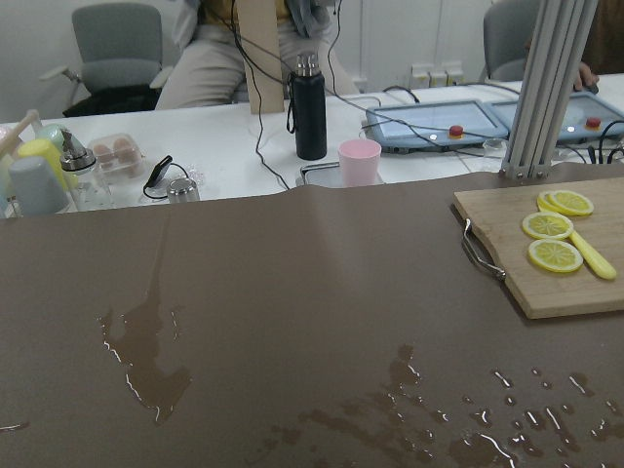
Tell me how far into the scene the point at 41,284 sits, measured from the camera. 57.3 cm.
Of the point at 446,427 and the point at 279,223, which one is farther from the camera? The point at 279,223.
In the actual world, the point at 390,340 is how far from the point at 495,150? 69.5 cm.
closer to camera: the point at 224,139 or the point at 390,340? The point at 390,340.
